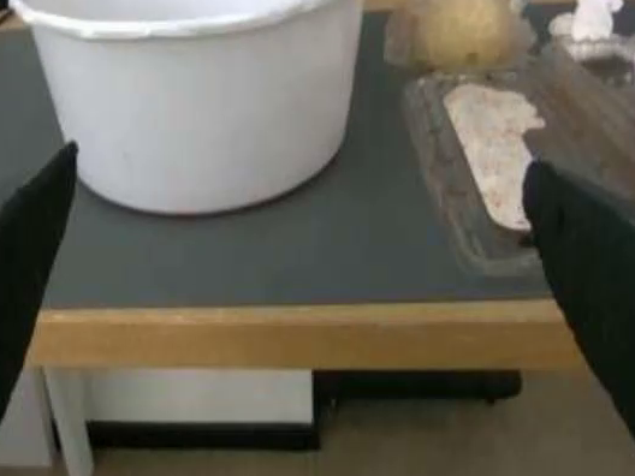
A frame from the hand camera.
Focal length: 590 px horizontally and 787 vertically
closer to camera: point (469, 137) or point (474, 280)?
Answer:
It's point (474, 280).
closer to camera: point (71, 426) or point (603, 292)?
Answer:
It's point (603, 292).
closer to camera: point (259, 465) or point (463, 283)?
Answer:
It's point (463, 283).
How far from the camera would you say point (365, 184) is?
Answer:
Looks like 35.7 centimeters.
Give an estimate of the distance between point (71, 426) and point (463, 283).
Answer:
roughly 108.2 centimeters
